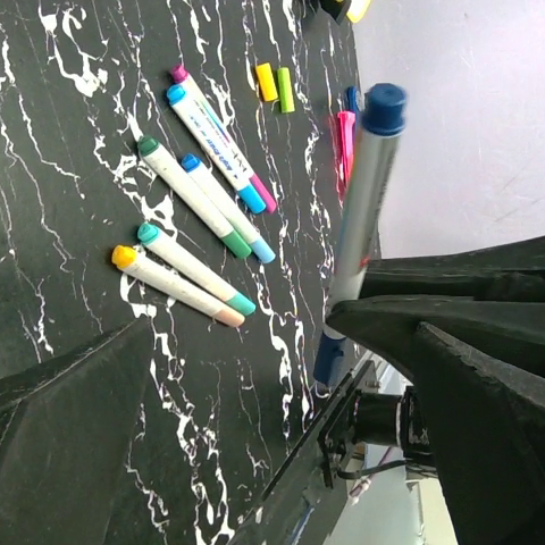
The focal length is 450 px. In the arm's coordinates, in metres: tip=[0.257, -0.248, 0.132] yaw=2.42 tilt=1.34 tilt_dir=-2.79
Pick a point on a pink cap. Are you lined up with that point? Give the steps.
Pink cap: pixel (179, 74)
Where the gripper would land if lowered vertically: (42, 333)
Error right in the picture ≈ 0.071 m
Error up in the picture ≈ 0.168 m
Picture right, in the arm's axes = (cos(yaw), sin(yaw)) = (cos(2.42), sin(2.42)) = (-0.751, 0.661)
Picture up, in the arm's axes = (-sin(yaw), cos(yaw)) = (-0.661, -0.751)
Move = error right × picture right + error up × picture up = 0.071 × (-0.751, 0.661) + 0.168 × (-0.661, -0.751) = (-0.164, -0.079) m
Goal = tip + move = (0.257, -0.248) + (-0.164, -0.079) = (0.093, -0.327) m
Distance to move = √((-0.164)² + (-0.079)²) = 0.182 m
Lined up (within 0.02 m)? 0.182 ≥ 0.02, so no
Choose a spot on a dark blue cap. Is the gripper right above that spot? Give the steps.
Dark blue cap: pixel (386, 99)
Where the gripper would land if lowered vertically: (42, 333)
Error right in the picture ≈ -0.046 m, after correcting for the viewing angle (in raw pixels, the point is right of the landing spot)
Error up in the picture ≈ 0.048 m
Picture right, in the arm's axes = (cos(yaw), sin(yaw)) = (cos(2.42), sin(2.42)) = (-0.751, 0.661)
Picture up, in the arm's axes = (-sin(yaw), cos(yaw)) = (-0.661, -0.751)
Move = error right × picture right + error up × picture up = -0.046 × (-0.751, 0.661) + 0.048 × (-0.661, -0.751) = (0.003, -0.066) m
Goal = tip + move = (0.257, -0.248) + (0.003, -0.066) = (0.260, -0.314) m
Distance to move = √(0.003² + (-0.066)²) = 0.066 m
Lined up (within 0.02 m)? 0.066 ≥ 0.02, so no
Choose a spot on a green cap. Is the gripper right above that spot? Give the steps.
Green cap: pixel (235, 243)
Where the gripper would land if lowered vertically: (42, 333)
Error right in the picture ≈ 0.142 m
Error up in the picture ≈ 0.070 m
Picture right, in the arm's axes = (cos(yaw), sin(yaw)) = (cos(2.42), sin(2.42)) = (-0.751, 0.661)
Picture up, in the arm's axes = (-sin(yaw), cos(yaw)) = (-0.661, -0.751)
Move = error right × picture right + error up × picture up = 0.142 × (-0.751, 0.661) + 0.070 × (-0.661, -0.751) = (-0.153, 0.041) m
Goal = tip + move = (0.257, -0.248) + (-0.153, 0.041) = (0.104, -0.207) m
Distance to move = √((-0.153)² + 0.041²) = 0.158 m
Lined up (within 0.02 m)? 0.158 ≥ 0.02, so no
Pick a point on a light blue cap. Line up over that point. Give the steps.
Light blue cap: pixel (149, 232)
Where the gripper would land if lowered vertically: (42, 333)
Error right in the picture ≈ 0.053 m
Error up in the picture ≈ 0.058 m
Picture right, in the arm's axes = (cos(yaw), sin(yaw)) = (cos(2.42), sin(2.42)) = (-0.751, 0.661)
Picture up, in the arm's axes = (-sin(yaw), cos(yaw)) = (-0.661, -0.751)
Move = error right × picture right + error up × picture up = 0.053 × (-0.751, 0.661) + 0.058 × (-0.661, -0.751) = (-0.078, -0.009) m
Goal = tip + move = (0.257, -0.248) + (-0.078, -0.009) = (0.179, -0.257) m
Distance to move = √((-0.078)² + (-0.009)²) = 0.079 m
Lined up to begin with (within 0.02 m)? 0.079 ≥ 0.02, so no
